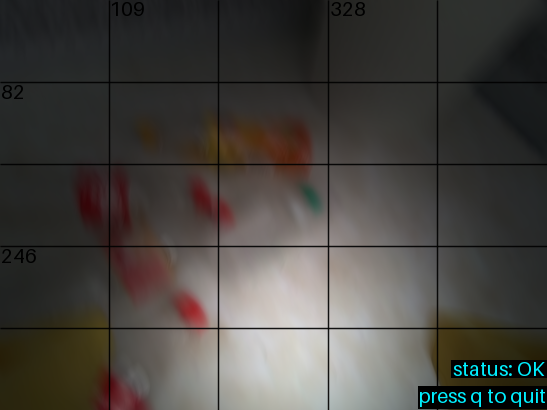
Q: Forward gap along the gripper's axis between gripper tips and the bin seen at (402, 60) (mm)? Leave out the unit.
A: 347
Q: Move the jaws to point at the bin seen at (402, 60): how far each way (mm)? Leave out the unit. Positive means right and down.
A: 150, -56
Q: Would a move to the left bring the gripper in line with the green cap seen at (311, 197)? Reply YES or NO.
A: NO.
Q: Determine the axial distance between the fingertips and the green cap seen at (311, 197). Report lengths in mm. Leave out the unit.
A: 275
